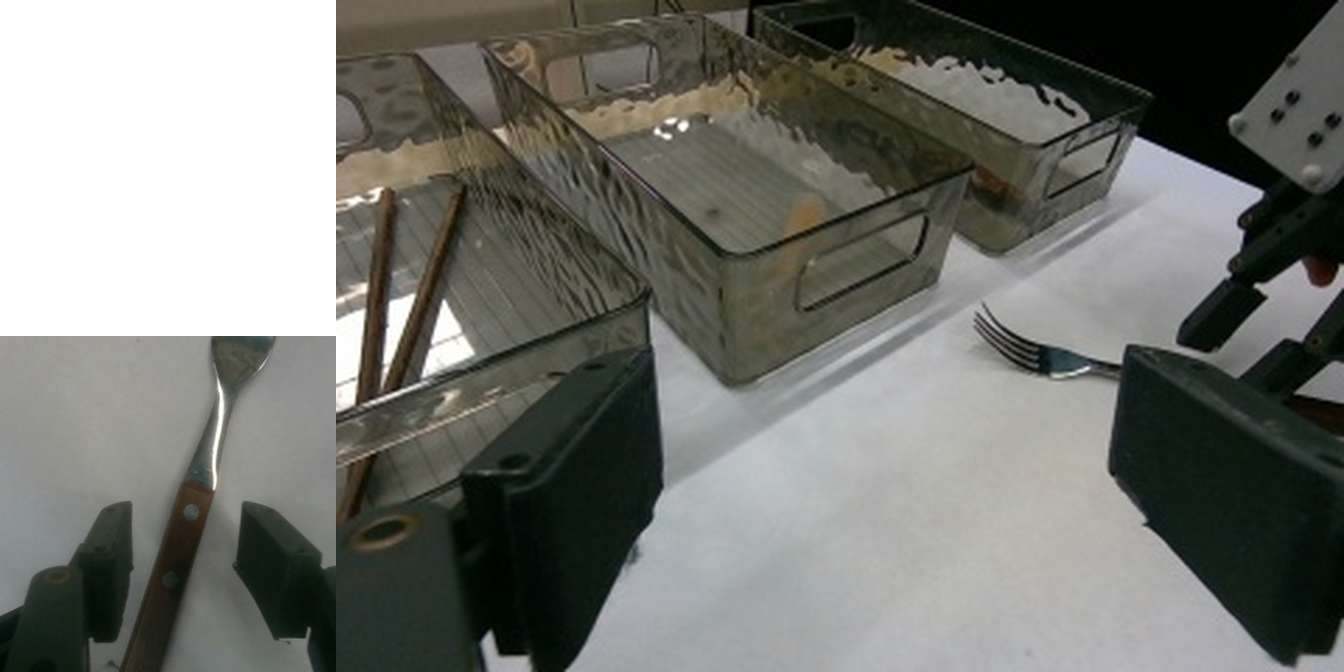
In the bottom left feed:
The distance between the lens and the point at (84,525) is 12.6 cm.
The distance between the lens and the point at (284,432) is 12.3 cm.
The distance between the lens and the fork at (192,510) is 11.7 cm.
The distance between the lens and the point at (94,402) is 12.3 cm.
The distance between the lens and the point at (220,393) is 12.3 cm.
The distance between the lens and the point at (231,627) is 12.8 cm.
